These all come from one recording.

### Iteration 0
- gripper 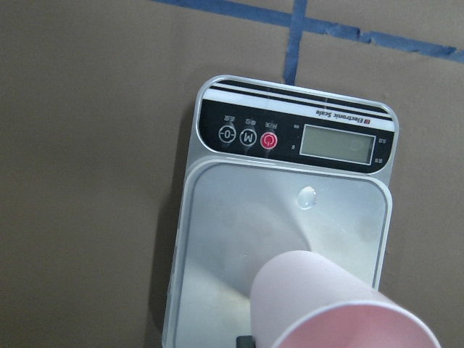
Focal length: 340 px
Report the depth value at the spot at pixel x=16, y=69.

22.6 cm

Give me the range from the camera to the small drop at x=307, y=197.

22.8 cm


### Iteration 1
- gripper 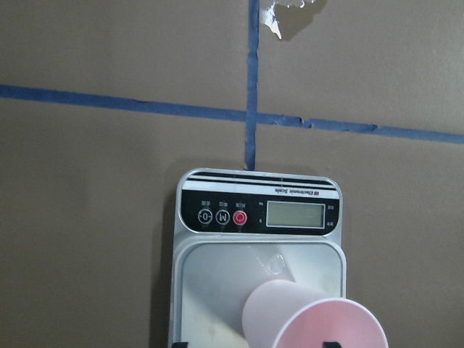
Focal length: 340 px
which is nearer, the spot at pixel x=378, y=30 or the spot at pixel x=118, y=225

the spot at pixel x=118, y=225

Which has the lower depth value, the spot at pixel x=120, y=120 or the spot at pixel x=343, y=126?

the spot at pixel x=120, y=120

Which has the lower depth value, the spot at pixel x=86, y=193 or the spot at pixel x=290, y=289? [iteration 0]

the spot at pixel x=290, y=289

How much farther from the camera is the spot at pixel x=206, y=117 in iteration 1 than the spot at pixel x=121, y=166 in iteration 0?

5.5 cm

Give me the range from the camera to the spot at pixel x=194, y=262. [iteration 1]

25.9 cm

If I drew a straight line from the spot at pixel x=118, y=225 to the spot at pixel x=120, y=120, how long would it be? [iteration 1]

8.7 cm

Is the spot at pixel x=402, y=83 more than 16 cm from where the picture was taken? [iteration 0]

yes

